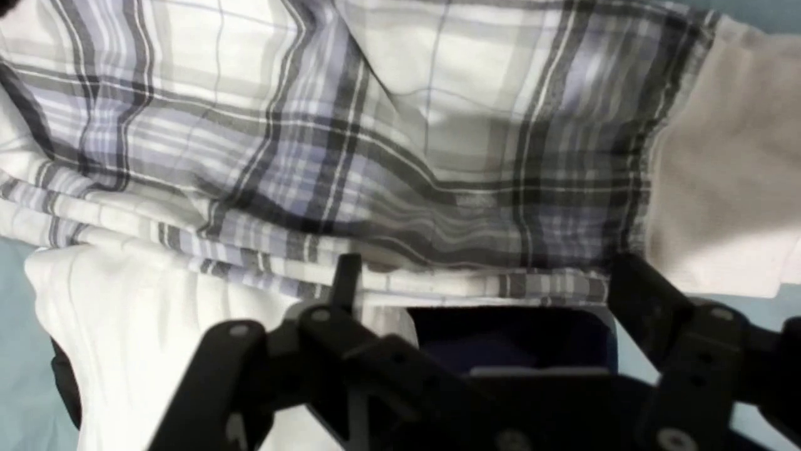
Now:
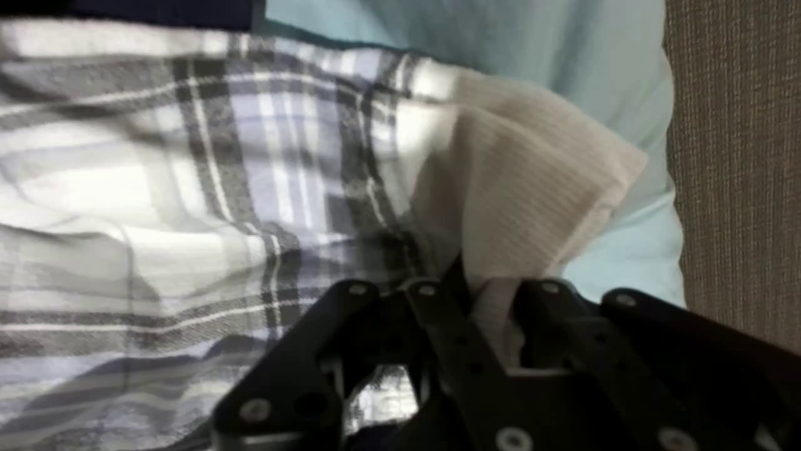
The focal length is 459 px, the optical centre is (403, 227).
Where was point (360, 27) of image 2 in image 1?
out of view
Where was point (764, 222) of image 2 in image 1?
out of view
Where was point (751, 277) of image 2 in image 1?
out of view
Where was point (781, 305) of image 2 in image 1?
out of view
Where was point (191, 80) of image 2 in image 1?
out of view
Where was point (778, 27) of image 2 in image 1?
out of view
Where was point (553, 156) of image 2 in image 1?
out of view
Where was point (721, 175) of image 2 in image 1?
out of view
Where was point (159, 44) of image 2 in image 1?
out of view
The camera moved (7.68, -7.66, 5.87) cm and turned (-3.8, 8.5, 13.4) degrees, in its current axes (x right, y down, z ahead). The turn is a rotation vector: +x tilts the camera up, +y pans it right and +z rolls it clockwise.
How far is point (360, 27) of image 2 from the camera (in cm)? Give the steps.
Same point in image 1: out of view, so can't triangulate
Depth by eye ≈ 15.1 cm
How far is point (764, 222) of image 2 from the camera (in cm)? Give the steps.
Same point in image 1: out of view, so can't triangulate
Depth by eye ≈ 105.7 cm
